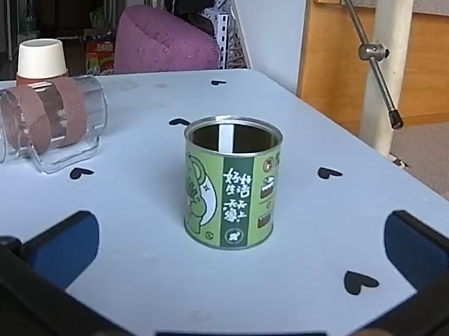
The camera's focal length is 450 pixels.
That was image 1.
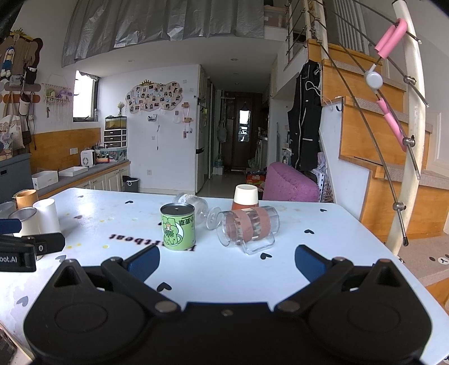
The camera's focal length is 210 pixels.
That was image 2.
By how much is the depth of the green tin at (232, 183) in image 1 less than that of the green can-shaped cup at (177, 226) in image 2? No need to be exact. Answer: 0.10 m
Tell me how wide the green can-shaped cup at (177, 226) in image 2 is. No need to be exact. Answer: ~0.07 m
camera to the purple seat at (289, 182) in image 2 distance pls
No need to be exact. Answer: ~1.05 m
